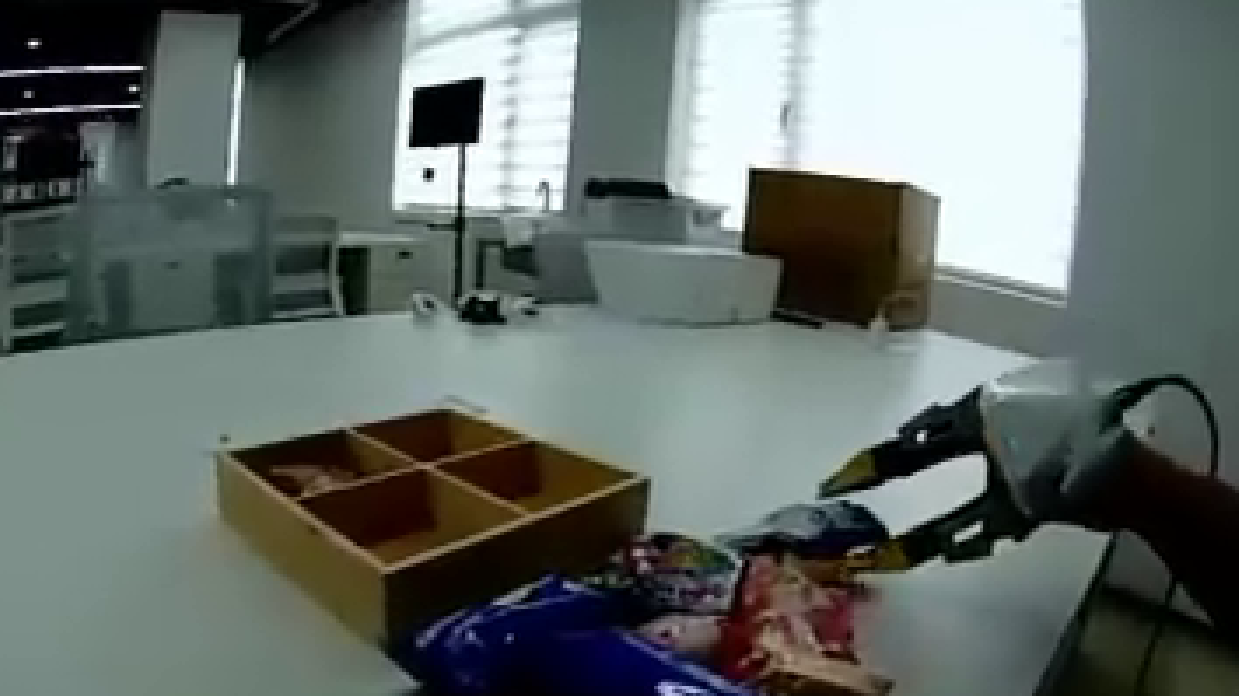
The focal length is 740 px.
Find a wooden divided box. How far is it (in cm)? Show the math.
Location: (435, 512)
Edge pixels: (264, 554), (646, 482)
Apparent size = sqrt((646 - 264)**2 + (554 - 482)**2) = 389 px
Physical size ~ 23.6 cm
Depth = focal length * physical size / apparent size = 740 * 23.6 / 389 = 44.9 cm
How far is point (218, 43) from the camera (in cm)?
460.8
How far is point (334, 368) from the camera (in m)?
0.876
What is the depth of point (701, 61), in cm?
281.8
